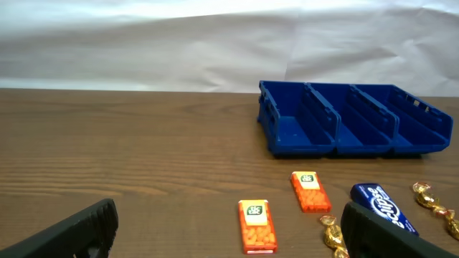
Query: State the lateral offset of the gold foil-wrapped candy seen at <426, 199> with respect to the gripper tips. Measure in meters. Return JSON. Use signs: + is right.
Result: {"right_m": 0.263}
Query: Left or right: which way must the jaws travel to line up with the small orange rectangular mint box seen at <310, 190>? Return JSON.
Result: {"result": "right"}
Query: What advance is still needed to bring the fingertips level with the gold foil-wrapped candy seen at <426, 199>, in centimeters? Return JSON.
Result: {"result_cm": 18.5}
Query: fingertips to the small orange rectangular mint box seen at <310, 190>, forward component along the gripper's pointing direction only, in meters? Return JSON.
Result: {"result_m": 0.184}
